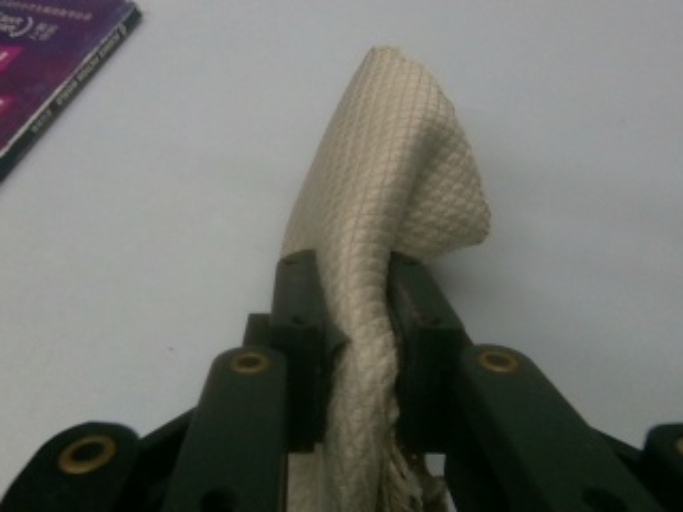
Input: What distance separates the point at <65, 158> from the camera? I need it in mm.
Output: roughly 177 mm
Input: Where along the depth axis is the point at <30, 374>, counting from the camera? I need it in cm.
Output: roughly 13.6 cm
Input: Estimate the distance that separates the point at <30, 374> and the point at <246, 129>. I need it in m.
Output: roughly 0.113 m
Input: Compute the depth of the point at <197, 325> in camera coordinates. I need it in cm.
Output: roughly 14.1 cm
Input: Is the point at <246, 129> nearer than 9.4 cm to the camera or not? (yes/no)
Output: no
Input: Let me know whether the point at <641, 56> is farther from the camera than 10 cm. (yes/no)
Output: yes
